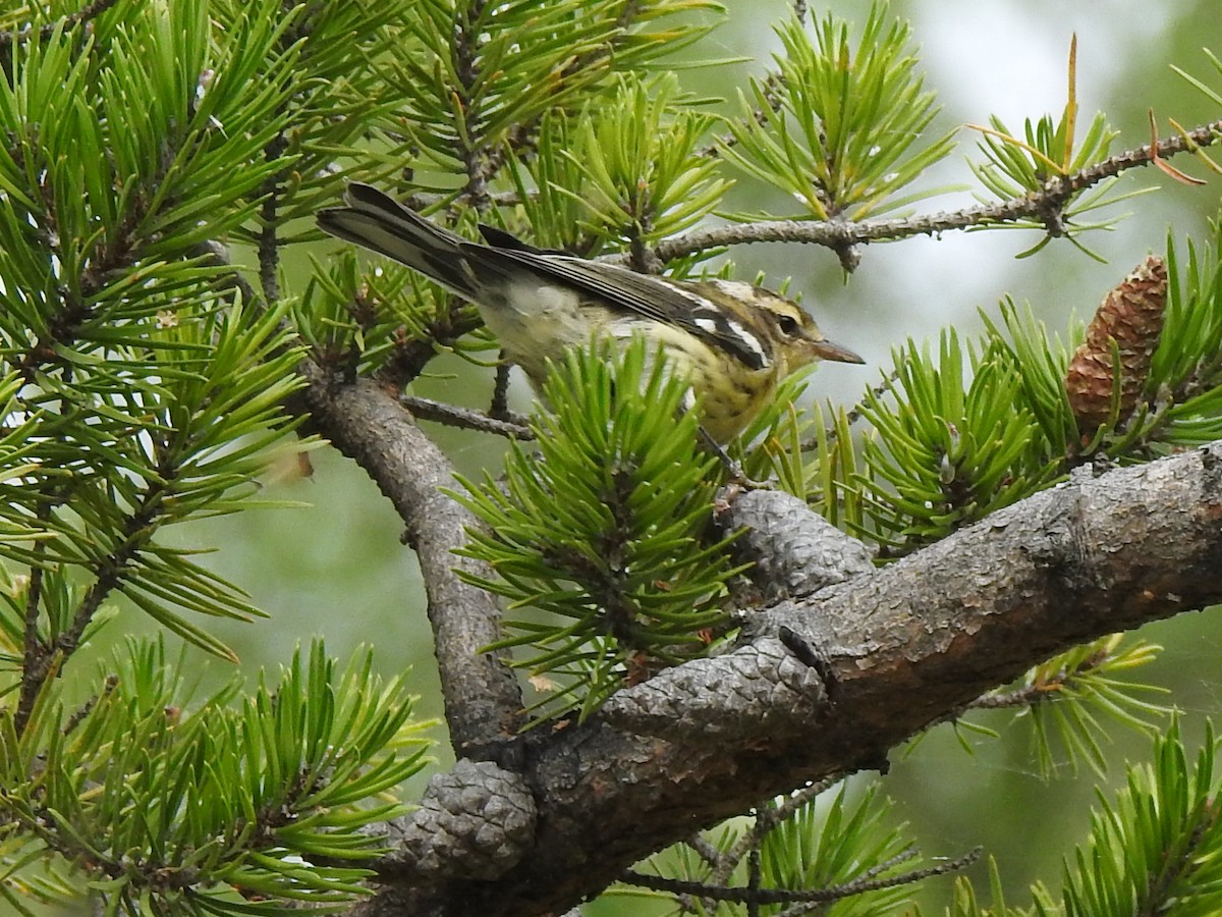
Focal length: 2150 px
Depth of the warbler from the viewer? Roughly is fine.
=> 57 cm
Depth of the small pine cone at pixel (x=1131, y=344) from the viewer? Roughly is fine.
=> 39 cm
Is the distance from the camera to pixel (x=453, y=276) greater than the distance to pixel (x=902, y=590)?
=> yes
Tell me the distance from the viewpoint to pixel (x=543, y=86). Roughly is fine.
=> 45 cm
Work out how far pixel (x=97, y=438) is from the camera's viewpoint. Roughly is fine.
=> 36 cm
